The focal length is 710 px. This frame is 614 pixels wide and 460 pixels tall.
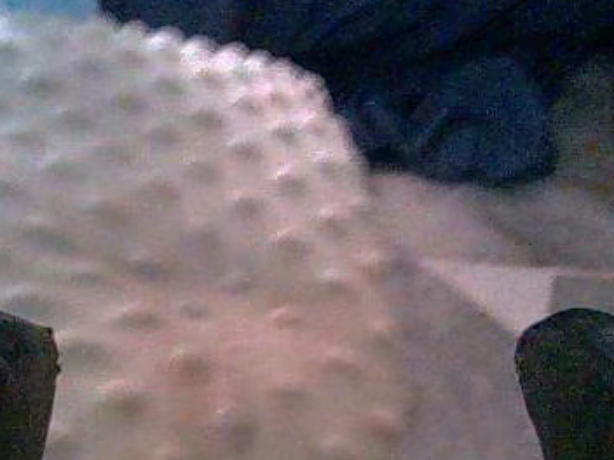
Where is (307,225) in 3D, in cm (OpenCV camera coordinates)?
(0.0, -0.1, 20.3)

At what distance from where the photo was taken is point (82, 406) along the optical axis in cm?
14.1

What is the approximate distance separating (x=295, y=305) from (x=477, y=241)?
0.602 metres

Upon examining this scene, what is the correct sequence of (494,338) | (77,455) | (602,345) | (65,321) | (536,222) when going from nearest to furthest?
(602,345) < (77,455) < (65,321) < (494,338) < (536,222)

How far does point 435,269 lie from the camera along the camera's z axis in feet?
2.367

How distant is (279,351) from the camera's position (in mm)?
167

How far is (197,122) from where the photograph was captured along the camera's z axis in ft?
0.736

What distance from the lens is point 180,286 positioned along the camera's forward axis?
0.569 feet

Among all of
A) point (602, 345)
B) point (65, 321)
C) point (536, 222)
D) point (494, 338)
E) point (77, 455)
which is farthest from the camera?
point (536, 222)

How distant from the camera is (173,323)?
0.539 feet

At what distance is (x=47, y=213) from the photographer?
0.586 feet

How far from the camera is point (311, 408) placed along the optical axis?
0.517 ft

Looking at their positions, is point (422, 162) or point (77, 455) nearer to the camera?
point (77, 455)

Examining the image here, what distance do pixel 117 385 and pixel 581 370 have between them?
9.5 cm

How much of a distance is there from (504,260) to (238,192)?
0.584m

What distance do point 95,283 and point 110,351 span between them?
0.82 inches

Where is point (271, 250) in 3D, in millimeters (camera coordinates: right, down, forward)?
(-10, 6, 192)

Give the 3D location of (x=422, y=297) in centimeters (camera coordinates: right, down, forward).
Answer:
(11.0, 6.6, 69.5)

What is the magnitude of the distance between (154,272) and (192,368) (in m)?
0.030

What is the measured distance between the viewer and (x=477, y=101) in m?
0.810

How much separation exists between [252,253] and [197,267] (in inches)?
0.64

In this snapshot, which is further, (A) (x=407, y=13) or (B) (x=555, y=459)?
(A) (x=407, y=13)

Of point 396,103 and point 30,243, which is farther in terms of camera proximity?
point 396,103
